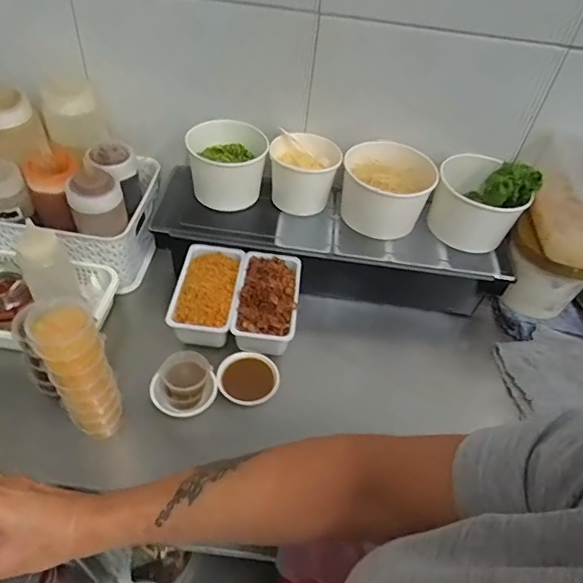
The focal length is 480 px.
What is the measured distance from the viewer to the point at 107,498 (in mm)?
386

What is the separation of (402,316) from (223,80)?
43.1 cm

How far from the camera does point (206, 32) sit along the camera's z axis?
65.7 centimetres

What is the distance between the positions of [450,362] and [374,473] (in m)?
0.357

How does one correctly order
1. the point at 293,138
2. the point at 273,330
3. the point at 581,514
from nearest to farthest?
the point at 581,514 < the point at 273,330 < the point at 293,138

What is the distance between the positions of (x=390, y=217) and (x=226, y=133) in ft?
0.840

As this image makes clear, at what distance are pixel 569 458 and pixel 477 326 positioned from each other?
497mm

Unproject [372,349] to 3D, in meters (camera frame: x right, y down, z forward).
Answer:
(0.115, 0.083, 0.684)

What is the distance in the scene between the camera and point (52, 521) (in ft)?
1.214

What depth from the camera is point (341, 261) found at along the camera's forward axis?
2.132 ft

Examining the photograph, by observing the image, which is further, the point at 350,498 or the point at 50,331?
the point at 50,331

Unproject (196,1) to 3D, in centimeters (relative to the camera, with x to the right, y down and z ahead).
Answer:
(-12.4, -37.7, 62.5)

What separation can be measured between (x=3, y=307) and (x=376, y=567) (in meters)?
0.505

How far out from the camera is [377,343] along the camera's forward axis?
685 millimetres

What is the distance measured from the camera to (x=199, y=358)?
1.817 ft

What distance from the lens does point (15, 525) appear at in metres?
0.362

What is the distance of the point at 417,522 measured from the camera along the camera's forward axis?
0.330 m

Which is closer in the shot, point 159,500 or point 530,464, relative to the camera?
point 530,464

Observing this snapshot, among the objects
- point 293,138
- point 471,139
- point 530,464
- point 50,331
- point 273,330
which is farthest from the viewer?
point 471,139

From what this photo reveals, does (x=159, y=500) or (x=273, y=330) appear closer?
(x=159, y=500)

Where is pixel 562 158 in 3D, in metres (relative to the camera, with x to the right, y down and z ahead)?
(0.378, -0.186, 0.670)

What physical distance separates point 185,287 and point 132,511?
27.7cm

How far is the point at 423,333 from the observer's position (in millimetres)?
687
